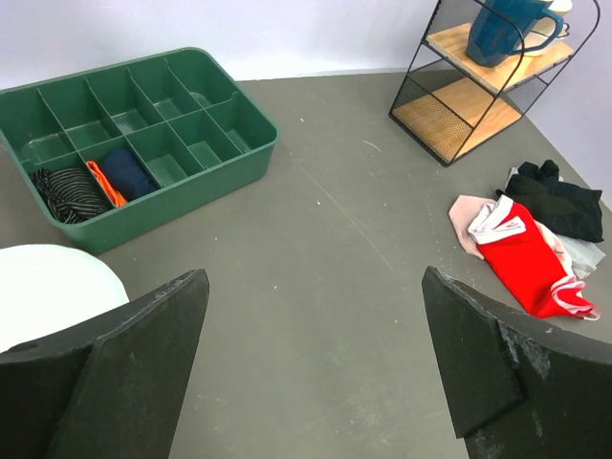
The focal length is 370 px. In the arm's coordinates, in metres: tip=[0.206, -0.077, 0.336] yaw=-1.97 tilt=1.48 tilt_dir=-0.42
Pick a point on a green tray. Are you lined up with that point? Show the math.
Green tray: pixel (192, 205)
Going straight down, the gripper lands at: (254, 412)
Gap right in the image ≈ -0.111 m
Gap up in the image ≈ 0.253 m
Image right, in the arm's axes = (cos(yaw), sin(yaw)) = (cos(-1.97), sin(-1.97)) = (-0.389, -0.921)
Image up, in the arm's axes = (-sin(yaw), cos(yaw)) = (0.921, -0.389)
Move = gap right × image right + gap up × image up = -0.111 × (-0.389, -0.921) + 0.253 × (0.921, -0.389) = (0.276, 0.004) m
New position = tip + move = (0.206, -0.077) + (0.276, 0.004) = (0.482, -0.073) m
Length of the move = √(0.276² + 0.004²) = 0.276 m
Lined up (within 0.02 m)? 0.276 ≥ 0.02, so no
